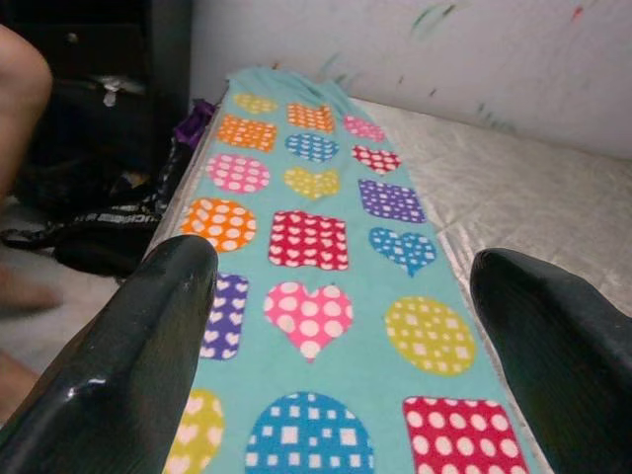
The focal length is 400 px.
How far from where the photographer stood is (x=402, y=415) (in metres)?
0.463

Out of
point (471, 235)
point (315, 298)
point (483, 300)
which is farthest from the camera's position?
point (471, 235)

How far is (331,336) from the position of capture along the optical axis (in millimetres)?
526

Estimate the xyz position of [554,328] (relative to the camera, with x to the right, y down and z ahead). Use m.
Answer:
(0.041, 0.016, 0.070)

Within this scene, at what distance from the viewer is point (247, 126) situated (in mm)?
908

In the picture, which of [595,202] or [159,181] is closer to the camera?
[159,181]

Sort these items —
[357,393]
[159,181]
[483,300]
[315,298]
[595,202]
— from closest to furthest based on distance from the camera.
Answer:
[483,300]
[357,393]
[315,298]
[159,181]
[595,202]

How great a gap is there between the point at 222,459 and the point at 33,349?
2.234 feet

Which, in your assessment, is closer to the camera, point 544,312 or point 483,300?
point 544,312

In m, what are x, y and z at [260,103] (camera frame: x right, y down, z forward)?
(-0.151, -0.339, 1.013)

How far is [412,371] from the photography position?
512mm

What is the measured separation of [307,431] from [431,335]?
0.759 ft

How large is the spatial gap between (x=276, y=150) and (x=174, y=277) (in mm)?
815

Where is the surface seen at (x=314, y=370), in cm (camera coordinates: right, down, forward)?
(-0.6, 16.0, 48.2)

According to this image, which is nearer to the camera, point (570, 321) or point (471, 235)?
point (570, 321)

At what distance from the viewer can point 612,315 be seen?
0.219 ft

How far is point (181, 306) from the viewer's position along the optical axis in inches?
2.91

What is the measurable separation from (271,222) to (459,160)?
641 mm

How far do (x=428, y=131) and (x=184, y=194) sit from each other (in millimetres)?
792

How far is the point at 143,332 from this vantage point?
62 millimetres

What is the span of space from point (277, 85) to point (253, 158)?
1.342ft

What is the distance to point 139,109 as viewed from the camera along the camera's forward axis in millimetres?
967

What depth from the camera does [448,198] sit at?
89.7 cm
